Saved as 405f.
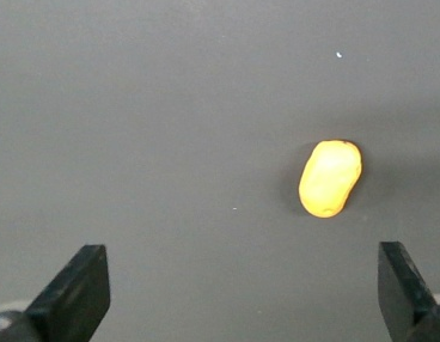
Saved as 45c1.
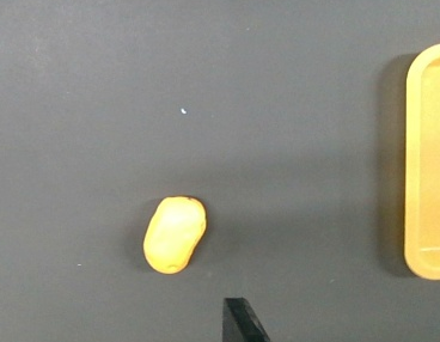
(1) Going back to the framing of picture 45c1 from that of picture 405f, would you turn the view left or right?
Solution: right
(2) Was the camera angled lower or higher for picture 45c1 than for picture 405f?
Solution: higher
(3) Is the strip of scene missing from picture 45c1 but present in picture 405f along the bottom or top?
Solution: bottom
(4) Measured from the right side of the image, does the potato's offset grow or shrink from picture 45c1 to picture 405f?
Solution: shrink
